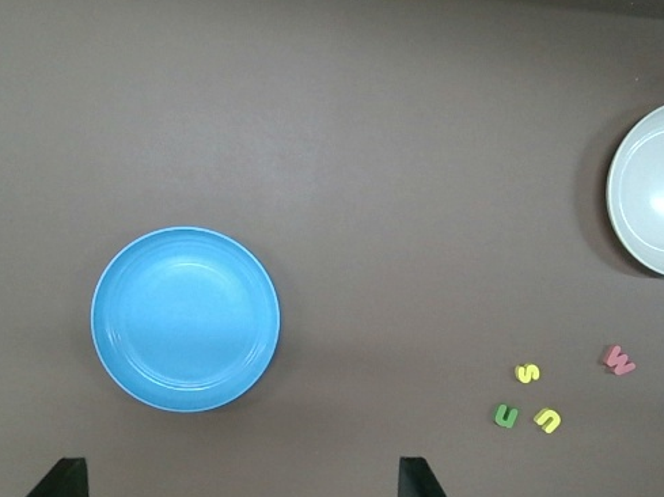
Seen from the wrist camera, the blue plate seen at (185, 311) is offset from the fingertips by 3.6 inches to the left.
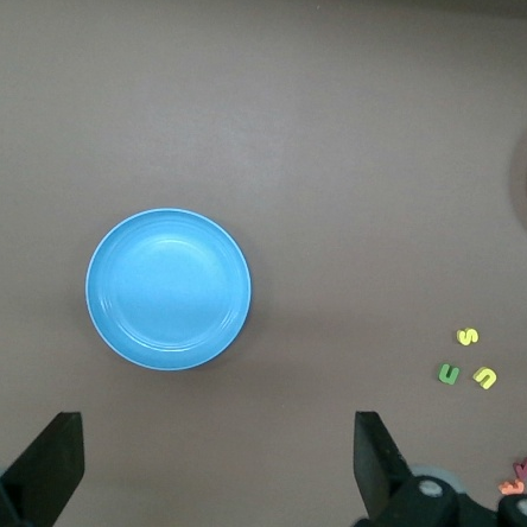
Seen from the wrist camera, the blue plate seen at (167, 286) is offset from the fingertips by 3.6 inches to the left.
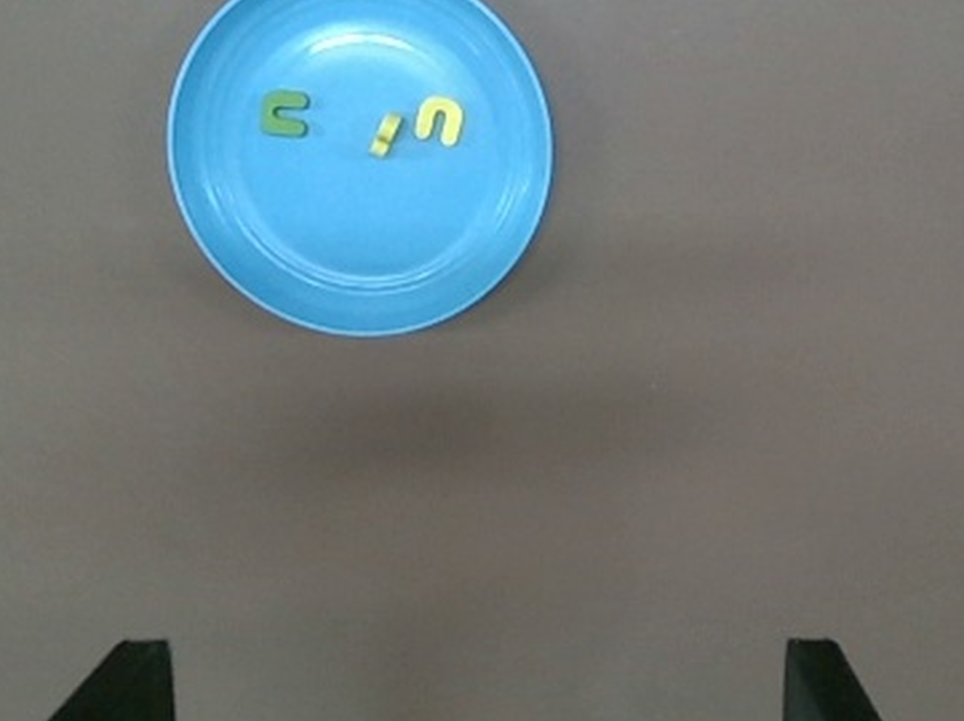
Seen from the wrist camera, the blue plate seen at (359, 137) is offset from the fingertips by 3.6 inches to the left.
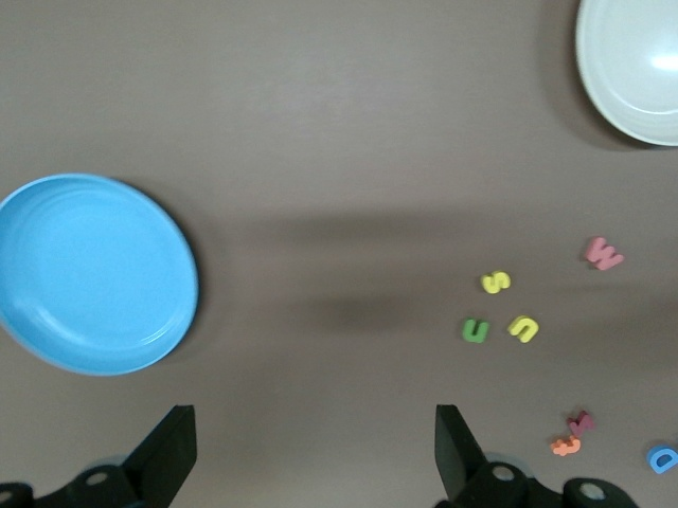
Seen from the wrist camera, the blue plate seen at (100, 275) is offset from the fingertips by 9.0 inches to the left.
